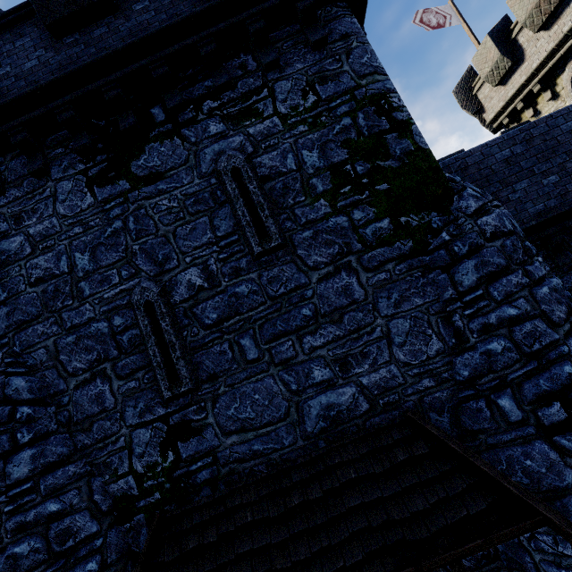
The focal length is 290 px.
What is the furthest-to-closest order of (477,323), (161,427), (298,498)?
(161,427), (477,323), (298,498)

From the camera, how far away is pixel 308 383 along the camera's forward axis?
4.70m

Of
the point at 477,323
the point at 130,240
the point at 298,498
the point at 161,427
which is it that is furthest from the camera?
the point at 130,240

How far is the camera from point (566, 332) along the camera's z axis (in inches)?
168

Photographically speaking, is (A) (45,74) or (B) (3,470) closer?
(B) (3,470)

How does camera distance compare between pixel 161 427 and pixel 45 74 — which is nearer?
pixel 161 427

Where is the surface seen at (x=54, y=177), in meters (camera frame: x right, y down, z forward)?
(-4.61, -2.16, 5.69)

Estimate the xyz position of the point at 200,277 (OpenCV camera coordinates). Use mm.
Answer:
(-1528, -152, 5121)

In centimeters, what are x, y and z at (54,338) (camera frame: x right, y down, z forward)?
(-423, 95, 521)

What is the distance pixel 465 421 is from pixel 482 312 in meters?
1.69

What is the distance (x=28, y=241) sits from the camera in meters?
5.54

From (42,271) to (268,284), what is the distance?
14.3ft

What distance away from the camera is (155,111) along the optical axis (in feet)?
18.6

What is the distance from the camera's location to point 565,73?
37.2 ft

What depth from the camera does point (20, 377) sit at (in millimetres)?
5031

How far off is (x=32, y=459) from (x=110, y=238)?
385 centimetres

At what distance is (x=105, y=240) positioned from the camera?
17.7 ft

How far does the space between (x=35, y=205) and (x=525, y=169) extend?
11.6 meters

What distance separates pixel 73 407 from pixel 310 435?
13.6 feet

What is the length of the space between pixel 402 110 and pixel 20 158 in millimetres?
7614

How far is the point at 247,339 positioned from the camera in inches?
193

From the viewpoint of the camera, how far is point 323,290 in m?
4.89

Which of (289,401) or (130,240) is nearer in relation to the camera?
(289,401)
